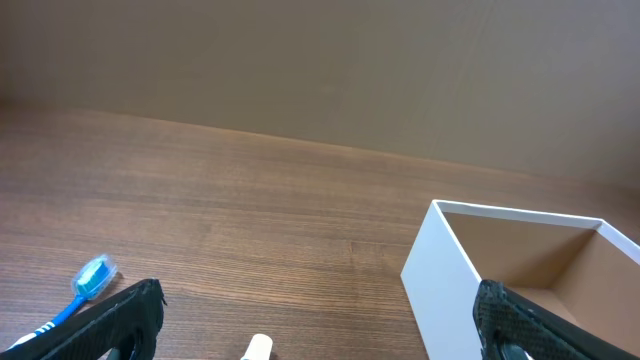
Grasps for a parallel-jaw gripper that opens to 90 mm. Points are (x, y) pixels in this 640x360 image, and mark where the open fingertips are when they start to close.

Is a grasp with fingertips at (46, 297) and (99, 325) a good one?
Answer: No

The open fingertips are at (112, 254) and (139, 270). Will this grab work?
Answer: No

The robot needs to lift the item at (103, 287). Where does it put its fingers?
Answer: [[70, 274], [122, 296]]

